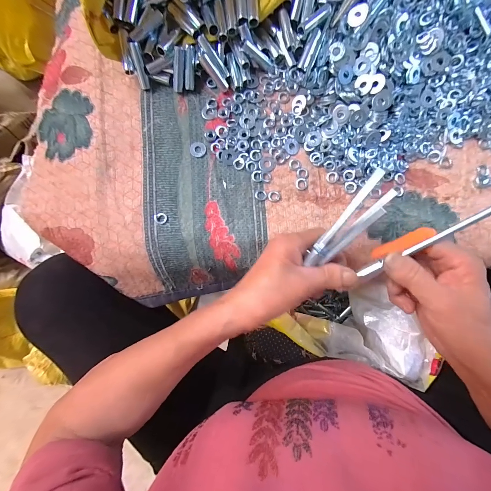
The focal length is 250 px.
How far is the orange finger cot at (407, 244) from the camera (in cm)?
24.0
